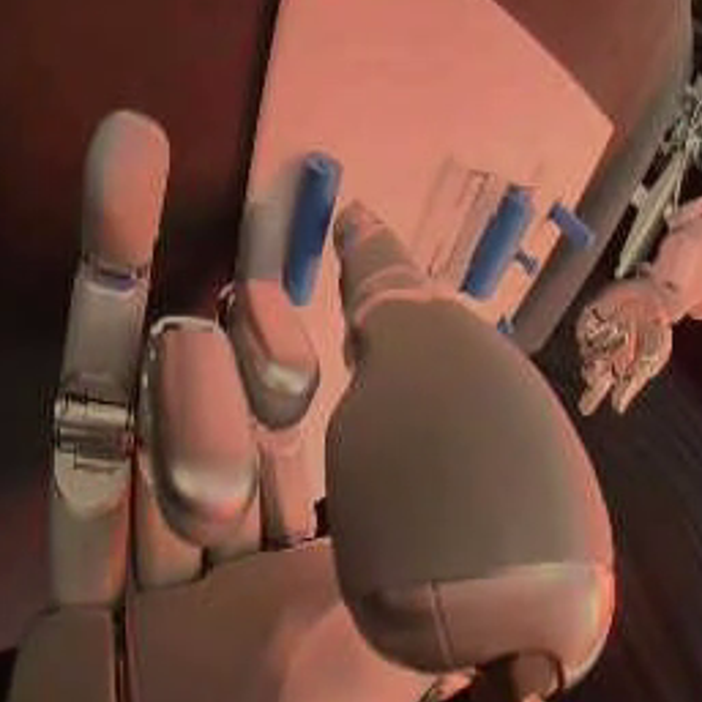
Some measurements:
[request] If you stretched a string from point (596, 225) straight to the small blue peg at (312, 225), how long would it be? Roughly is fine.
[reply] 581 mm
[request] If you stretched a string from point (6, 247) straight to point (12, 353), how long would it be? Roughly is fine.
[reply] 35 mm
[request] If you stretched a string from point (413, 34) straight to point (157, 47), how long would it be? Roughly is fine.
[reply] 94 mm
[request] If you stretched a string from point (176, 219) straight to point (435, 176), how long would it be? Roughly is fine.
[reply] 128 mm
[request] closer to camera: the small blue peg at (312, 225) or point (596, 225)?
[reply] the small blue peg at (312, 225)
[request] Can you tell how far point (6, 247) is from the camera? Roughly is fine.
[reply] 74 mm
